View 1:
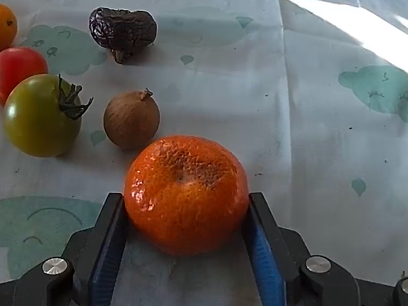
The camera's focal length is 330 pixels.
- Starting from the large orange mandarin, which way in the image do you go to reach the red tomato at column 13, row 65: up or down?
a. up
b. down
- a
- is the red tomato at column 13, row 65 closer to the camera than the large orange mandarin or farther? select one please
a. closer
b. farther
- b
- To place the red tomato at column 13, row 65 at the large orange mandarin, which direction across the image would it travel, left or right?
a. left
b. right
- b
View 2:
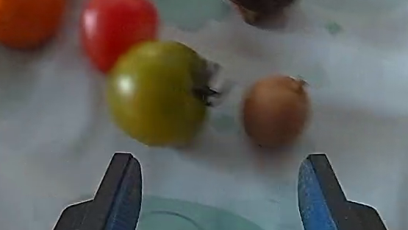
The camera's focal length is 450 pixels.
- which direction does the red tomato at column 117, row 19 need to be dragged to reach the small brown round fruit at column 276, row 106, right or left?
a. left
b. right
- b
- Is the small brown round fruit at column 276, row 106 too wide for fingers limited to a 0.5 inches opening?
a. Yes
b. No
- a
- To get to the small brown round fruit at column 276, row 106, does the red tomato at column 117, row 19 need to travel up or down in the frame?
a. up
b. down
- b
